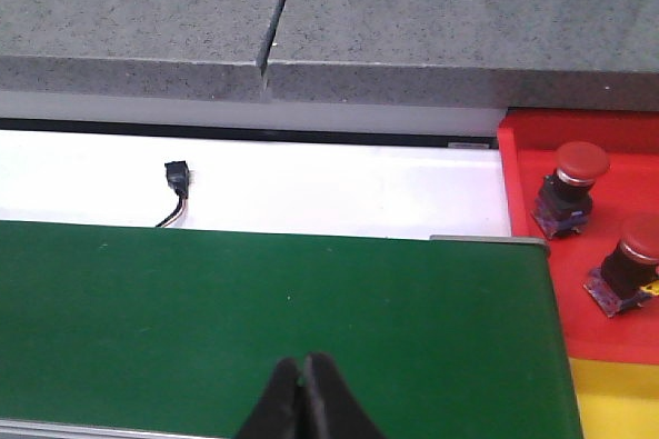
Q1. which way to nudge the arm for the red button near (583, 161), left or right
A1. To line up with the red button near (583, 161), the gripper must shift right.

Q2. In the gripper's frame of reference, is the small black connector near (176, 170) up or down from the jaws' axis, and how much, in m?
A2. The TCP, moving up or down in gripper coordinates to center on the small black connector near (176, 170), needs to go 0.041 metres down.

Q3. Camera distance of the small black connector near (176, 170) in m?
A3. The distance between the camera and the small black connector near (176, 170) comes out to 0.518 metres.

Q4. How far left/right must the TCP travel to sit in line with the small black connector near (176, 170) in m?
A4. The off-center distance of the small black connector near (176, 170) from the gripper centerline is 0.123 metres to the left.

